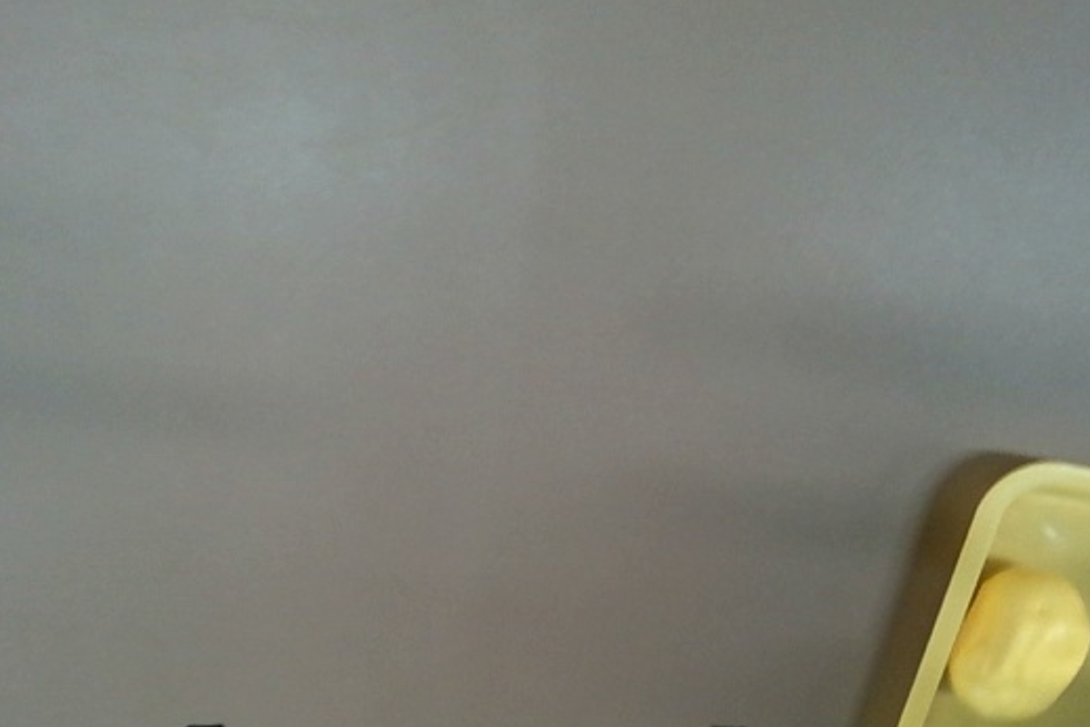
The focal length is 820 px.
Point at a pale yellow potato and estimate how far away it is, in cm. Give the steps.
Location: (1025, 637)
Opposite edges: (988, 717), (1054, 574)
Apparent span = √((1054 - 988)² + (717 - 574)²) = 157 px
Actual span ≈ 8.9 cm
Depth = focal length · actual span / apparent span = 820 · 8.9 / 157 = 46.5 cm
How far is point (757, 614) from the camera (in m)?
0.51
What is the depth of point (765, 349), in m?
0.46
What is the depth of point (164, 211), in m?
0.47
